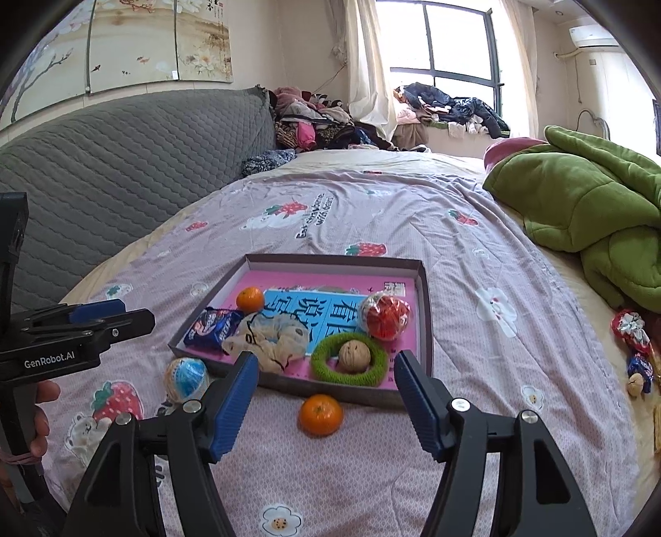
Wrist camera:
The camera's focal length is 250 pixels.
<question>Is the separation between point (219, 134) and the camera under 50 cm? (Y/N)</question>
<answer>N</answer>
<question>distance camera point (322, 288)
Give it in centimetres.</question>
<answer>About 37.9 cm.</answer>
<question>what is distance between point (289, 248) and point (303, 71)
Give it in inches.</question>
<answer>roughly 104.7 in</answer>
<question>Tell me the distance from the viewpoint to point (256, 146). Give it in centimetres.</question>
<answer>136.4 cm or so.</answer>
